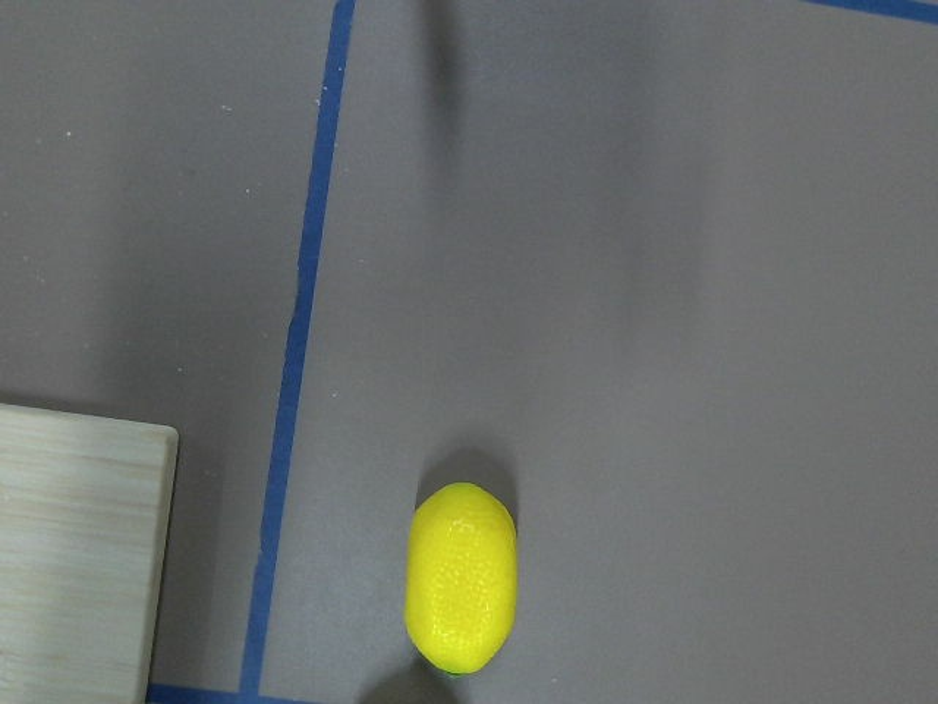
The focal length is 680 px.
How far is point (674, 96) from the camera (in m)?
0.342
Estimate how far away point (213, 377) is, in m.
0.336
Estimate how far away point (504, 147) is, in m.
0.340
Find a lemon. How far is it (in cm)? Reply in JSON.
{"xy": [460, 600], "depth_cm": 29.8}
